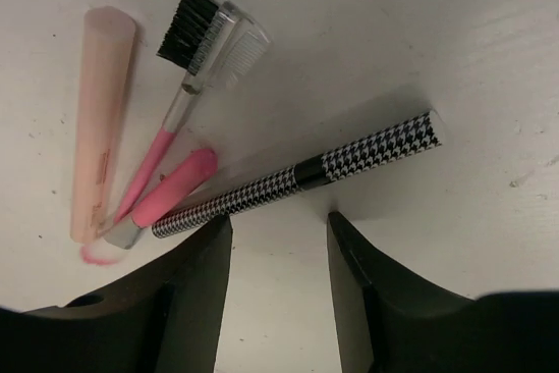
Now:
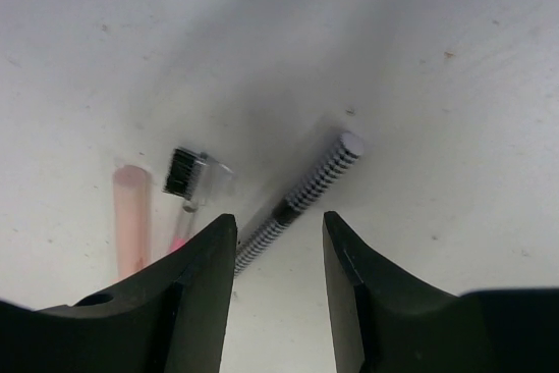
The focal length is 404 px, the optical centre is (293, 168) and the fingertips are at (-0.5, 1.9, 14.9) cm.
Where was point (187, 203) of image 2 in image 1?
[190, 79]
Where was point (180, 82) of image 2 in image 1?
out of view
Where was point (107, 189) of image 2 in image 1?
[74, 39]
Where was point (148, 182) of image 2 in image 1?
[136, 39]
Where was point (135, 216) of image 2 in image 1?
[109, 86]
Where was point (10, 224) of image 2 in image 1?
out of view
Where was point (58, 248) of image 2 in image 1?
out of view
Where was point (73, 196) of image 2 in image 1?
[22, 44]
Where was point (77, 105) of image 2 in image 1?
out of view
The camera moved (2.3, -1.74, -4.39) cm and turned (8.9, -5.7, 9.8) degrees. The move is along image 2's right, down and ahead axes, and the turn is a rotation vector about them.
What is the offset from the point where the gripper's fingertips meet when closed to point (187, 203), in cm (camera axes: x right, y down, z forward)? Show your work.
Same point in image 1: (190, 79)
Lens distortion: small
Corrected for the turn = (190, 79) rotated by (-8.9, 5.7, -9.8) degrees = (225, 159)
Shift in y = 159 - 203 = -44 px
Pixels from centre = 159 - 168 = -9 px
Depth = (focal length * move down - pixels from centre * move ahead) / shift = (404 * (-1.74) - (-9) * (-4.39)) / (-44) = (-702.96 - 39.51) / (-44) = -742.47 / (-44) = 16.9 cm
Right of the camera = (x - centre x) * depth / focal length = (187 - 293) * 16.9 / 404 = -4.4 cm
Down from the camera = (y - centre y) * depth / focal length = (203 - 168) * 16.9 / 404 = 1.5 cm
From the fingertips = (right, down, depth) - fingertips = (-4.4, 1.5, 16.9) - (-0.5, 1.9, 14.9) = (-3.9, -0.4, 2.0) cm
Between the fingers? no
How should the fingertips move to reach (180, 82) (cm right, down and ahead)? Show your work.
Same point in image 1: out of view, so can't triangulate
Depth by eye ≈ 13.3 cm
Right of the camera = (x - centre x) * depth / focal length = (180 - 293) * 13.3 / 404 = -3.7 cm
Down from the camera = (y - centre y) * depth / focal length = (82 - 168) * 13.3 / 404 = -2.8 cm
From the fingertips = (right, down, depth) - fingertips = (-3.7, -2.8, 13.3) - (-0.5, 1.9, 14.9) = (-3.2, -4.7, -1.6) cm
Between the fingers? no
